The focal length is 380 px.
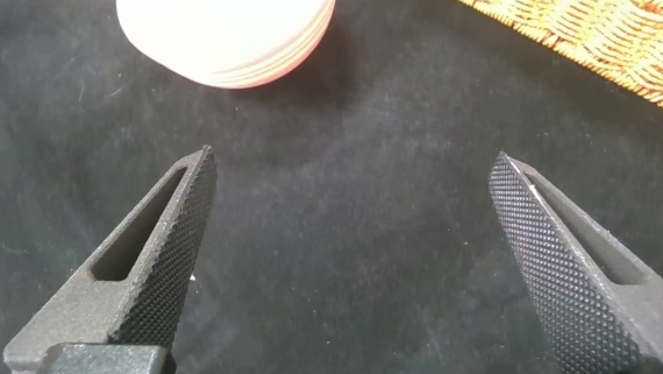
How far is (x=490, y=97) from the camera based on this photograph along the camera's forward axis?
0.252m

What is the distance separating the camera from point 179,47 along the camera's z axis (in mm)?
233

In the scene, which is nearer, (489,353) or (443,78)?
(489,353)

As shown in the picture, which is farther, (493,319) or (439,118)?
(439,118)

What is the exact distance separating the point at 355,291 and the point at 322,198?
0.208ft

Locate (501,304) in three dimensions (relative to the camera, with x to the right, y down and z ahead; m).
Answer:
(0.096, 0.066, 0.213)

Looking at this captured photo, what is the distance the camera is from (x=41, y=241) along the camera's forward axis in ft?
0.928

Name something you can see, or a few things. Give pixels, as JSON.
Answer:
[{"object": "bowl", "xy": [228, 21]}]

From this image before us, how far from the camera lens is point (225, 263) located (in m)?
0.251

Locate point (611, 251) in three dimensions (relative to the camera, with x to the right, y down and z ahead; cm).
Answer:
(6.4, 1.5, 8.7)

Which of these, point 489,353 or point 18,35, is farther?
point 18,35

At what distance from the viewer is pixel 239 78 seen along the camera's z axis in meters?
0.230

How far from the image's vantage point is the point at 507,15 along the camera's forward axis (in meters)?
0.260

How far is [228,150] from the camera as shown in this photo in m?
0.277

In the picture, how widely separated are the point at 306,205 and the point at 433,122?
101mm

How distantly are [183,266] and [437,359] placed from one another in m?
0.167

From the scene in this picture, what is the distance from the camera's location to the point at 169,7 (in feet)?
0.829

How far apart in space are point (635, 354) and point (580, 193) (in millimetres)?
181
